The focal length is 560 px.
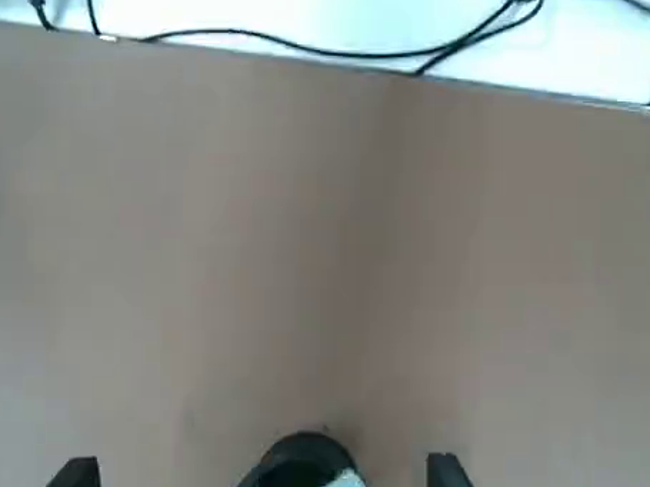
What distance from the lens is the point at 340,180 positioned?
47.0cm

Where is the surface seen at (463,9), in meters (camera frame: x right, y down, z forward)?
(0.121, -0.205, 0.497)

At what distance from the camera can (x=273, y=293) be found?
0.456 metres

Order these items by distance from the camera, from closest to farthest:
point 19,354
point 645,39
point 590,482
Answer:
point 590,482 < point 19,354 < point 645,39

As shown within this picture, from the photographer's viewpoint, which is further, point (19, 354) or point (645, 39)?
point (645, 39)

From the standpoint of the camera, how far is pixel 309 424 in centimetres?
43.5

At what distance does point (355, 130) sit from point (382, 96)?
1.51 inches

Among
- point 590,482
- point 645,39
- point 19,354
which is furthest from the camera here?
point 645,39

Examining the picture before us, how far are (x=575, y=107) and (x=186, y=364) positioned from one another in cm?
38.7

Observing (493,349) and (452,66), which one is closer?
(493,349)

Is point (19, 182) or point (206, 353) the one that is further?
point (19, 182)

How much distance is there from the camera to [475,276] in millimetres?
451

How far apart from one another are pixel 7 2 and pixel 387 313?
463 millimetres

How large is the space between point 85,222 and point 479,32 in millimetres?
382

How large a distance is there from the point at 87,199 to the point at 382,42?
29.4 cm

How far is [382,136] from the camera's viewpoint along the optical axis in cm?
47.6

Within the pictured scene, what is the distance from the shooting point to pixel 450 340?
1.450 ft

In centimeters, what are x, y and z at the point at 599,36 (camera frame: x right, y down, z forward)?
(23.4, -17.7, 48.9)

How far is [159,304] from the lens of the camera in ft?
1.504

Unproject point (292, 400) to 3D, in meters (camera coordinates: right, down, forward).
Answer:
(-0.027, 0.126, 0.439)

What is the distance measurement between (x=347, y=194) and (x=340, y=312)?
3.87 inches

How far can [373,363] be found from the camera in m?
0.441

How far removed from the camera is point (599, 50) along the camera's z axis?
1.596 feet
